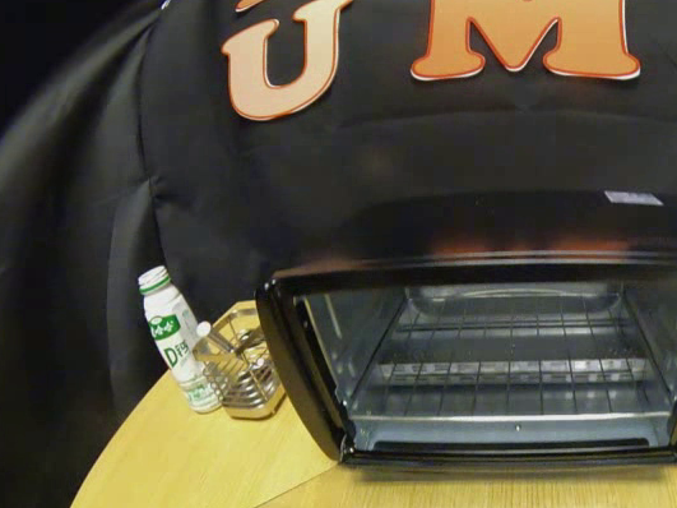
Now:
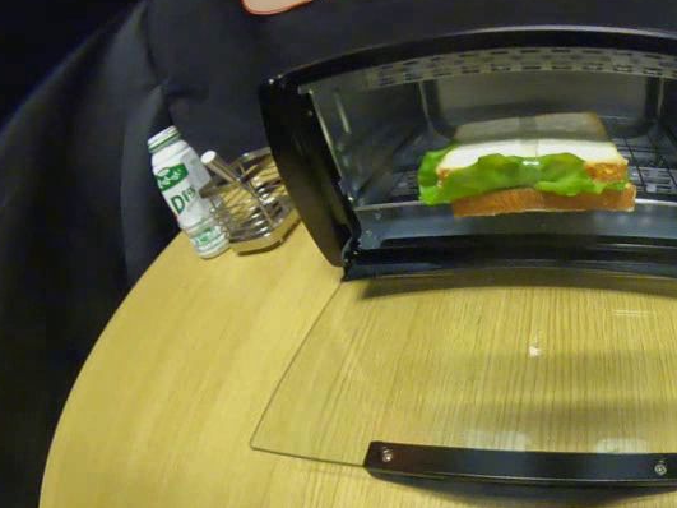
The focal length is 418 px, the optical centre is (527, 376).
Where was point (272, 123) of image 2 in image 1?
[267, 318]
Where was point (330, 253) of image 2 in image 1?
[326, 446]
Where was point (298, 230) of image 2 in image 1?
[288, 405]
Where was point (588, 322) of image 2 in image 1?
out of view
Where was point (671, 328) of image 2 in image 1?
[632, 502]
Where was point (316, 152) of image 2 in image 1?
[313, 362]
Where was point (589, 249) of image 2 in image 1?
[559, 452]
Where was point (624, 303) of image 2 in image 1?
[591, 492]
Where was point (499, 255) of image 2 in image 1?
[480, 457]
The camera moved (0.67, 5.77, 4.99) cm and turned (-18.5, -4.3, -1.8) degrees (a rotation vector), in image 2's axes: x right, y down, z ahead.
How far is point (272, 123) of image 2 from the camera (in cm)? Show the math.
Same point in image 1: (267, 318)
Lens distortion: too large to triangulate
Depth ~ 15.9 cm
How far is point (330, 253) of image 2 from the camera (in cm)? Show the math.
Same point in image 1: (326, 446)
Lens distortion: too large to triangulate
Depth ~ 25.2 cm
